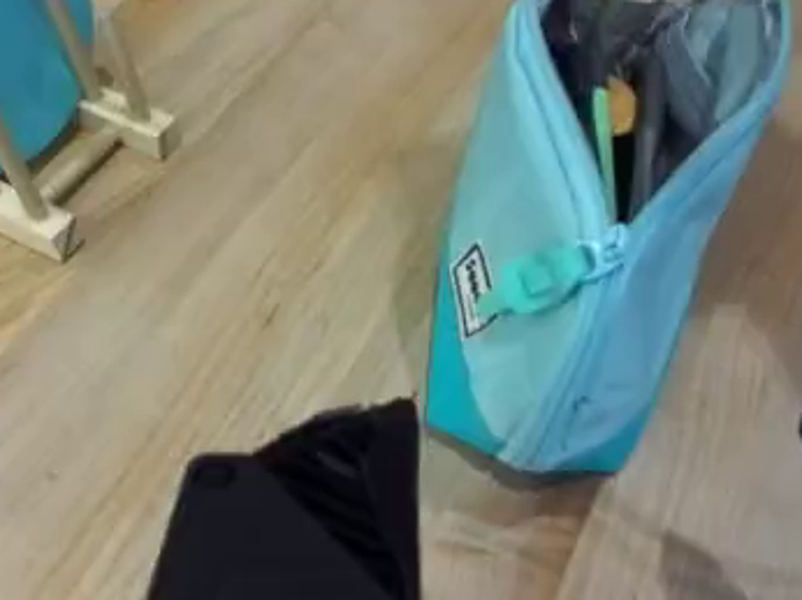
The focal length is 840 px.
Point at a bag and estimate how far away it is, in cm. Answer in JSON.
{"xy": [576, 244], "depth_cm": 24.7}
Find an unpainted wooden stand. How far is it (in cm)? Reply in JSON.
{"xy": [15, 207], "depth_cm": 34.4}
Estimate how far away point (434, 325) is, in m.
0.321
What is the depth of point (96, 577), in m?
0.284
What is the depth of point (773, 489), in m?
0.313
